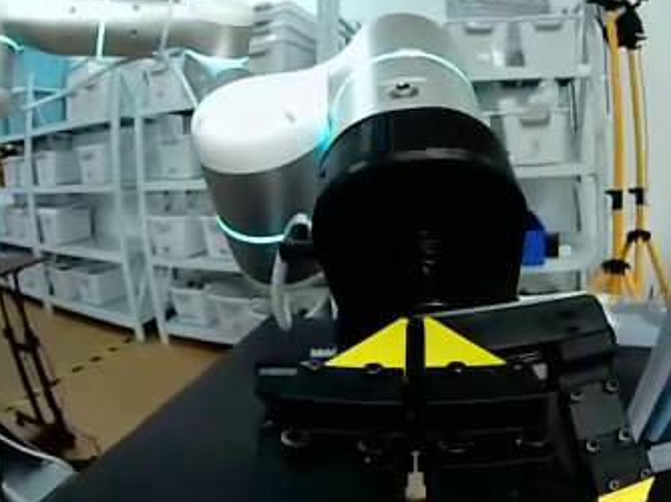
Question: Depth reading at the spot at <155, 95> in feet? Digits only.
Answer: 6.9

Question: Is the spot at <581, 1> less than 7 feet out from the lens?
Answer: Yes.

Question: Give me the direct distance from the spot at <151, 262> to the spot at <366, 123>. Report lengths in feet. Digits only.
Answer: 8.1

Question: What distance separates the spot at <151, 262> from the camera in feet? Digits only.
Answer: 7.6

Question: Which is nearer in depth, the spot at <597, 312> or the spot at <57, 105>?
Answer: spot at <597, 312>

Question: i need the depth for the spot at <659, 480>
Report lengths in feet. Digits only.
Answer: 0.8

Question: Find the distance between the spot at <366, 123> and the camera. Report lengths in feet. Digits only.
Answer: 0.4

Question: Please determine how far apart the spot at <659, 480> and the spot at <581, 1> are. Report lengths in feet. Digits only.
Answer: 5.9

